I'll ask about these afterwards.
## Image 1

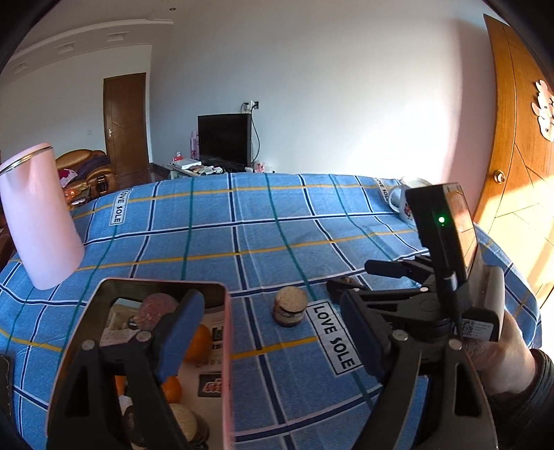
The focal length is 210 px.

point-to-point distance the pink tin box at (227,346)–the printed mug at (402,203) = 1.6 feet
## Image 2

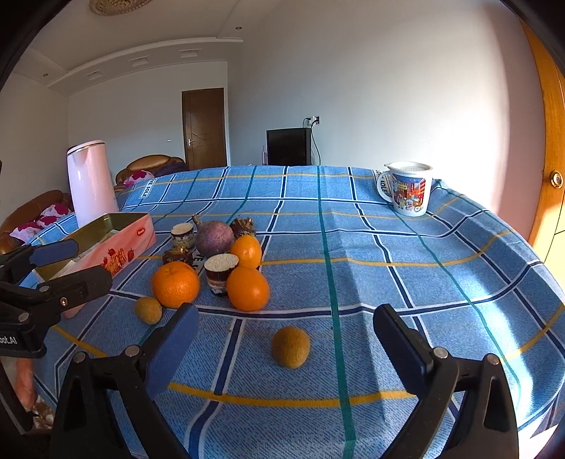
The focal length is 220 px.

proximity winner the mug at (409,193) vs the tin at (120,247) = the tin
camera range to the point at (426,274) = 0.7 feet
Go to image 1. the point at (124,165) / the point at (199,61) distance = 8.5 feet
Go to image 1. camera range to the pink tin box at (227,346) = 0.5 feet
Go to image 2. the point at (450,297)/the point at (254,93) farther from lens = the point at (254,93)
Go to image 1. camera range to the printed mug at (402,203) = 1.4 feet
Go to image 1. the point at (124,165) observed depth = 10.5 feet
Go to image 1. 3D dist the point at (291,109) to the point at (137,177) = 10.5 feet
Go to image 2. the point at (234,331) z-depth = 0.5 feet
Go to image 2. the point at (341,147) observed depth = 4.8 feet
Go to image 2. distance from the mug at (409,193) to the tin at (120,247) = 1.6 feet
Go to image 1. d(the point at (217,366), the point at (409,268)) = 0.7 feet
